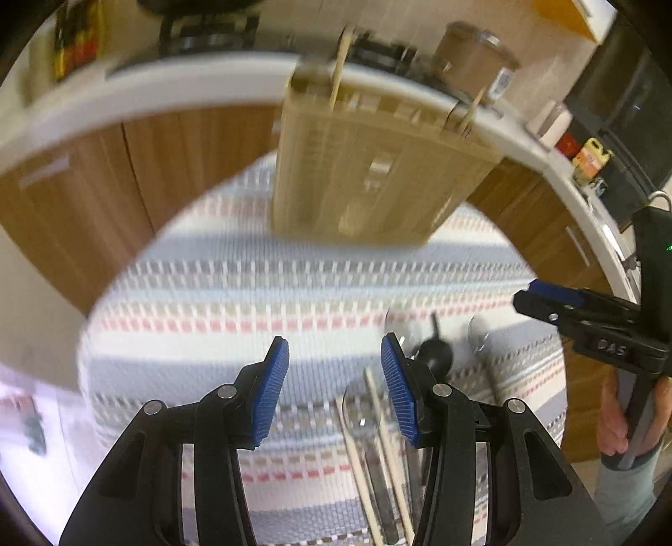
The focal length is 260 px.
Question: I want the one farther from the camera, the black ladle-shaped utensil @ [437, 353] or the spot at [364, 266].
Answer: The spot at [364, 266] is further away.

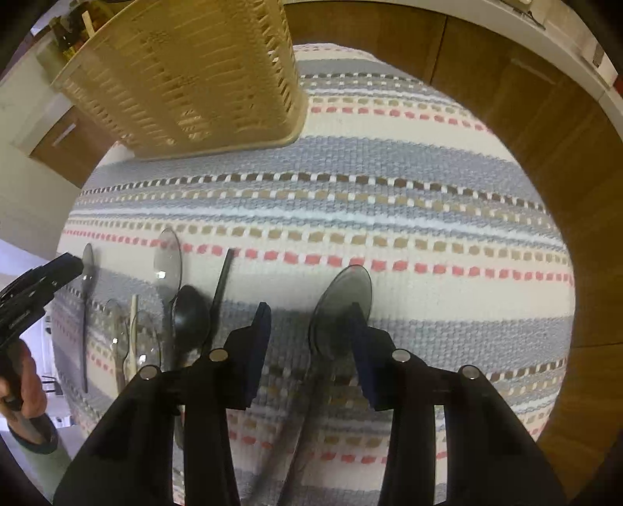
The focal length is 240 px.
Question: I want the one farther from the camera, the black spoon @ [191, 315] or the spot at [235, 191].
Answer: The spot at [235, 191] is further away.

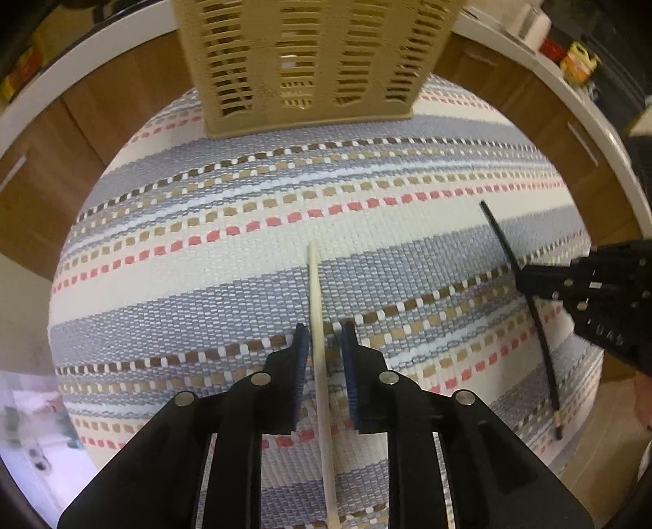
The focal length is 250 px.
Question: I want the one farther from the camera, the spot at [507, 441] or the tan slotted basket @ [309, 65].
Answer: The tan slotted basket @ [309, 65] is further away.

